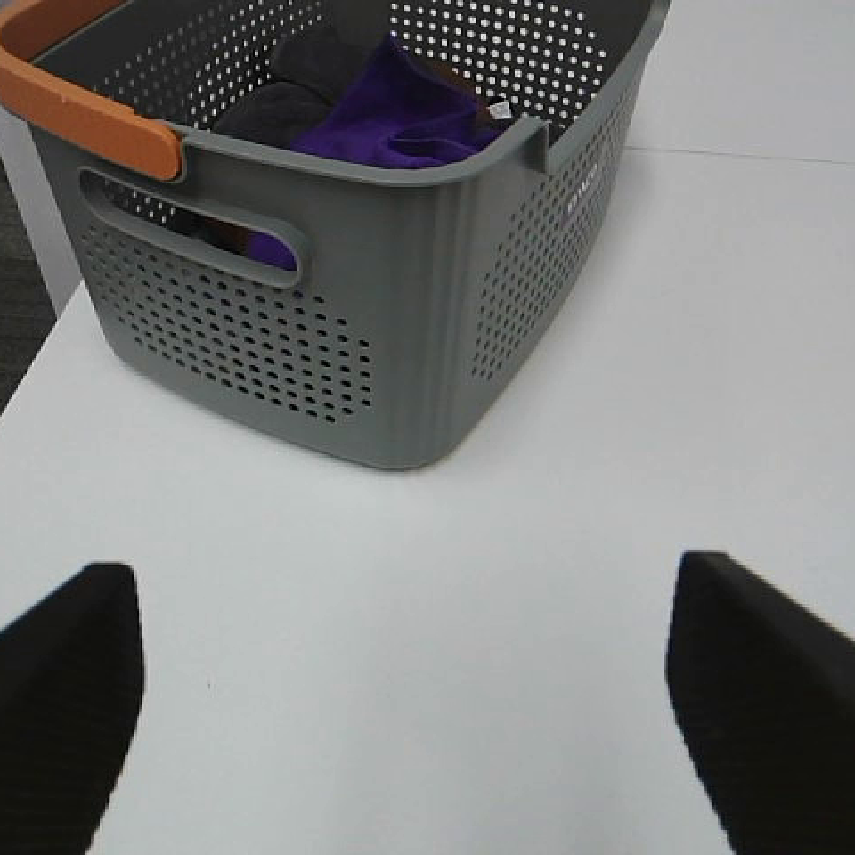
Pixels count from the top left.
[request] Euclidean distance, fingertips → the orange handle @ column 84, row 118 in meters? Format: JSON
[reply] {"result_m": 0.302}
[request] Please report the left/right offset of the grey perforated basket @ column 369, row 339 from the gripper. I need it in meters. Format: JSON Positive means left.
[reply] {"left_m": 0.010}
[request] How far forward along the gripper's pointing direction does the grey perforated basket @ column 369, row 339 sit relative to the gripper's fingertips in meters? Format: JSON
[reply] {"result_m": 0.271}
